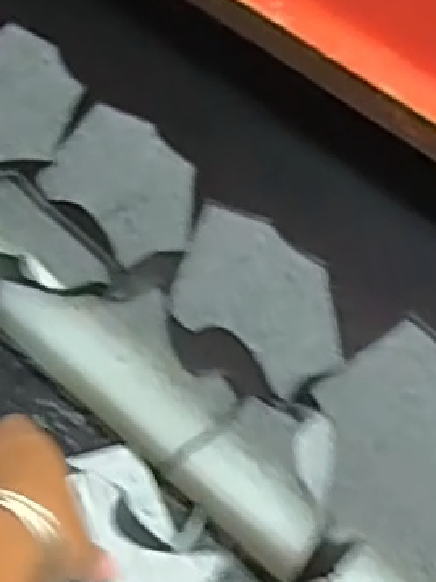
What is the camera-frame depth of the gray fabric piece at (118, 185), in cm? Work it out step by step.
Edge pixels: (68, 137), (185, 247)
Physical size across the view ~ 10.5 cm
Apparent size = sqrt((185 - 68)**2 + (247 - 137)**2) = 161 px
Focal length ~ 930 px
Distance from the camera = focal length * physical size / apparent size = 930 * 10.5 / 161 = 60.7 cm
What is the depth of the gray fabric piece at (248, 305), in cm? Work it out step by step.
Edge pixels: (187, 248), (342, 360)
Physical size across the view ~ 11.7 cm
Apparent size = sqrt((342 - 187)**2 + (360 - 248)**2) = 191 px
Distance from the camera = focal length * physical size / apparent size = 930 * 11.7 / 191 = 57.0 cm
